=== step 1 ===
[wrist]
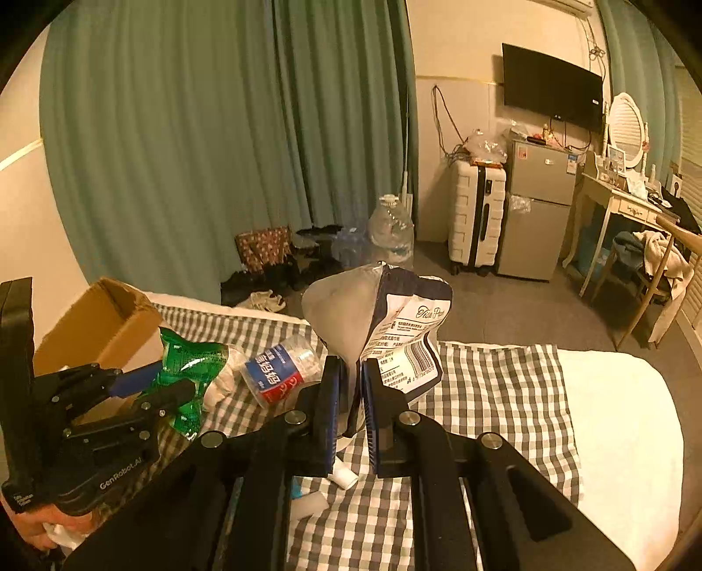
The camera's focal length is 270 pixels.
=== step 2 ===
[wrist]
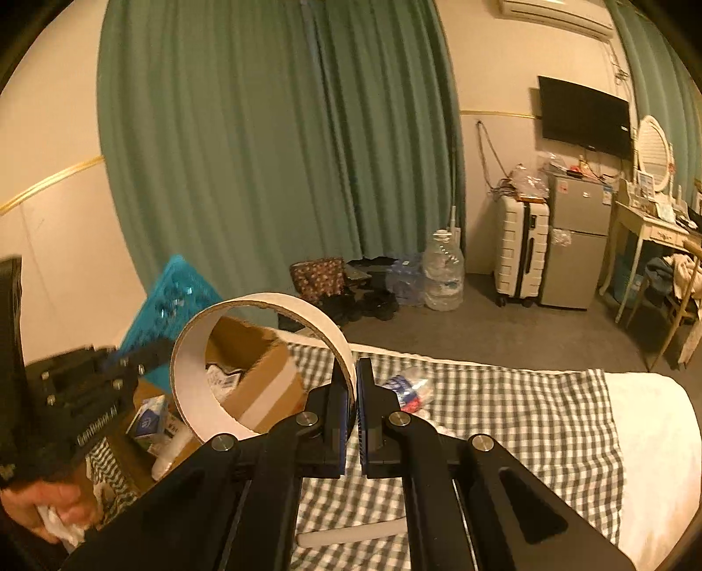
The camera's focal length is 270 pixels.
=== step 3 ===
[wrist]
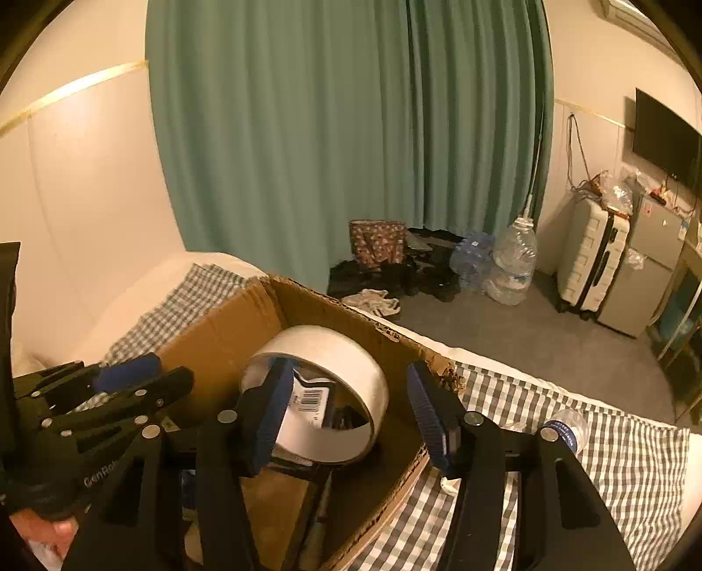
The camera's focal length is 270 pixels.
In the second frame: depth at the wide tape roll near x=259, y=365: 29.8 cm
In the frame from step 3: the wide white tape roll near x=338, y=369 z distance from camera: 15.0 cm
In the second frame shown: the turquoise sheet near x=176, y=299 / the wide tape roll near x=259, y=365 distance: 14.4 cm
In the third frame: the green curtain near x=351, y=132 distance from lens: 114.2 cm
